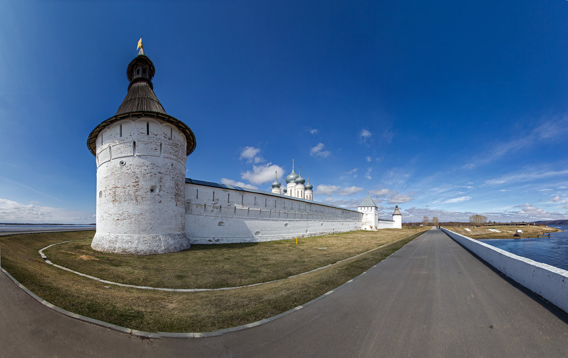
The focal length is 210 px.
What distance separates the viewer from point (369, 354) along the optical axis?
10.6ft

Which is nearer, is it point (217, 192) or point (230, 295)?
point (230, 295)

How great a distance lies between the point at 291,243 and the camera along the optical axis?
941 inches

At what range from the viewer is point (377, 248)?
1689cm

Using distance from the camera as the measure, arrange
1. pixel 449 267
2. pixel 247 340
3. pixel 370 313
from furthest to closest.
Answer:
pixel 449 267 > pixel 370 313 > pixel 247 340

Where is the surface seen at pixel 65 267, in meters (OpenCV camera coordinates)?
(-9.39, 3.80, 8.85)

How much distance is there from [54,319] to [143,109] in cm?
1488

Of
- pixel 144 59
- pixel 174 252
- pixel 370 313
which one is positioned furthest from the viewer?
pixel 144 59

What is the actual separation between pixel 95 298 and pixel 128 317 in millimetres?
1794

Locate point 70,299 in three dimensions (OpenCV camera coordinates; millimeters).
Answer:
(-5050, 2852, 4875)

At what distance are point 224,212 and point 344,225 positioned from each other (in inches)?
1241

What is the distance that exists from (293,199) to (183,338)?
85.6ft

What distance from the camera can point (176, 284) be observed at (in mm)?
8172

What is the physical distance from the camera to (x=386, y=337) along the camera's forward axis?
12.0 ft

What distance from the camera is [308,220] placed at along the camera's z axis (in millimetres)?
32656

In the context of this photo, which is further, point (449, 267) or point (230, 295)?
point (449, 267)

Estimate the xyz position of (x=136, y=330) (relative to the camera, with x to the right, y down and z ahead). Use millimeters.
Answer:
(-2823, 2891, 3949)

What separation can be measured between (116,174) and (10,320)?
41.0 ft

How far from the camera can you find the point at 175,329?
4152 millimetres

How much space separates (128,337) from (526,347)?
22.2 feet

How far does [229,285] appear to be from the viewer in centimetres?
823

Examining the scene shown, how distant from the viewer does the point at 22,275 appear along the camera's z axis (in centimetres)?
571
